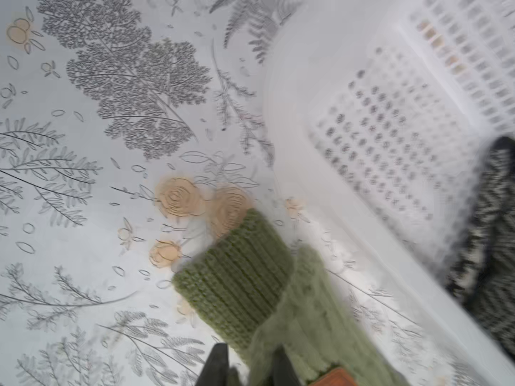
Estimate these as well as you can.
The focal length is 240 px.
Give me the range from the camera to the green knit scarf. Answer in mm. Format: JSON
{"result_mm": 176}
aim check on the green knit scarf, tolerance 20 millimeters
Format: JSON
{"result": false}
